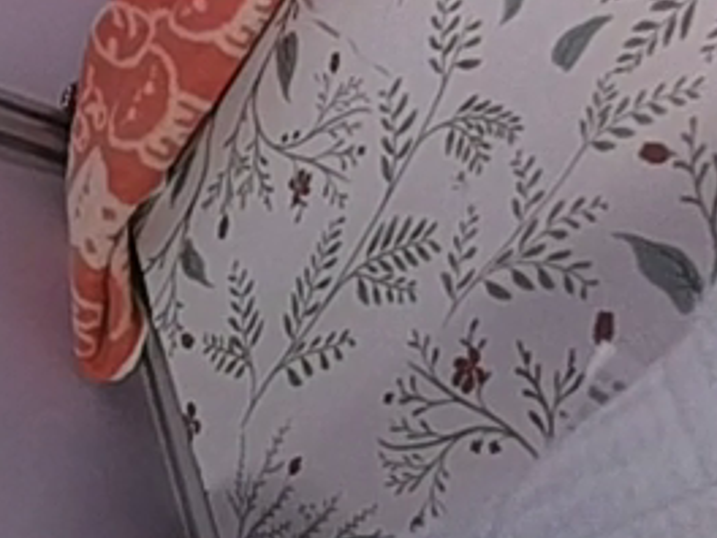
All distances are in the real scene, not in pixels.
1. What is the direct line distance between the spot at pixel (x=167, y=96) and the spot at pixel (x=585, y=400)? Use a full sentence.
The distance of the spot at pixel (x=167, y=96) from the spot at pixel (x=585, y=400) is about 228 mm.
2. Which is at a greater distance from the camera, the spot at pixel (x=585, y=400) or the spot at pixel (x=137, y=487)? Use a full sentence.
In terms of distance to the camera, between the spot at pixel (x=585, y=400) and the spot at pixel (x=137, y=487) the larger belongs to the spot at pixel (x=137, y=487).
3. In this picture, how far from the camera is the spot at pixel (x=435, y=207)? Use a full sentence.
The spot at pixel (x=435, y=207) lies at roughly 306 mm from the camera.
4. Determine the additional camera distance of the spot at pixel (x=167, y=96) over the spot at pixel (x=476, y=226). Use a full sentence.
The front-to-back separation from the spot at pixel (x=476, y=226) back to the spot at pixel (x=167, y=96) is 98 mm.
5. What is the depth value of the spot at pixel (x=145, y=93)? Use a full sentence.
Relative to the camera, the spot at pixel (x=145, y=93) sits at a depth of 394 mm.
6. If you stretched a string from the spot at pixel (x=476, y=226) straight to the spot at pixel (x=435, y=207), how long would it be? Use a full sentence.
The Euclidean distance from the spot at pixel (x=476, y=226) to the spot at pixel (x=435, y=207) measures 20 mm.
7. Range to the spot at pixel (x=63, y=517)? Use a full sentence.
From the viewpoint of this photo, the spot at pixel (x=63, y=517) is 388 mm away.
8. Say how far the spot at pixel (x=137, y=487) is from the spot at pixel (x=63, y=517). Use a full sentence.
distance from the spot at pixel (x=137, y=487) to the spot at pixel (x=63, y=517) is roughly 49 mm
